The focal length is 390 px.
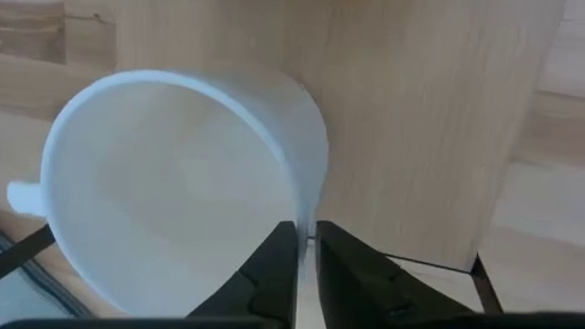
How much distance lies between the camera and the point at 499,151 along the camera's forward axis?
0.601ft

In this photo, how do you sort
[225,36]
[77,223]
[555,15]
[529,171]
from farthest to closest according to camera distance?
1. [529,171]
2. [225,36]
3. [555,15]
4. [77,223]

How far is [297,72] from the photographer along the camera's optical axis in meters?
0.190

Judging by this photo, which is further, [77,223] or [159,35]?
[159,35]

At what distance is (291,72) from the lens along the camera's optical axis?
191 millimetres

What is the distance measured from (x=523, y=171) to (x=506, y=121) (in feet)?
0.202

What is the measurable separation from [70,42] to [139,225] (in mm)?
179

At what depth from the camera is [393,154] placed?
0.193 metres

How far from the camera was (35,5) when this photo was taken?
0.253 meters

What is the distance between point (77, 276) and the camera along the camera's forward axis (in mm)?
321

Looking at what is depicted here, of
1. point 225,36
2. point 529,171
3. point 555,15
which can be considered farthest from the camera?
point 529,171

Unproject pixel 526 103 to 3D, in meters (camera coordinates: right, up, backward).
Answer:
(0.101, 0.026, -0.175)

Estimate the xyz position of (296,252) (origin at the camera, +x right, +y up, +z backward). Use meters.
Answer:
(0.001, -0.020, -0.087)

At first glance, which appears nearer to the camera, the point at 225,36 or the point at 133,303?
the point at 133,303

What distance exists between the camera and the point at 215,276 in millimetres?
151

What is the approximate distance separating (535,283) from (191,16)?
0.820 feet

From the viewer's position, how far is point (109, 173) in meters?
0.137

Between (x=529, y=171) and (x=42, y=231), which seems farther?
(x=529, y=171)

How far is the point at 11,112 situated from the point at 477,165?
32.0 centimetres

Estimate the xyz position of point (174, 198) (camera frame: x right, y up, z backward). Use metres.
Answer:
(-0.048, -0.014, -0.157)

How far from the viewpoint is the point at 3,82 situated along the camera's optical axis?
27.7cm

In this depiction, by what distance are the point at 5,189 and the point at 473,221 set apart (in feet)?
1.143

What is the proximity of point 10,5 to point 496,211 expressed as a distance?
34.5 cm
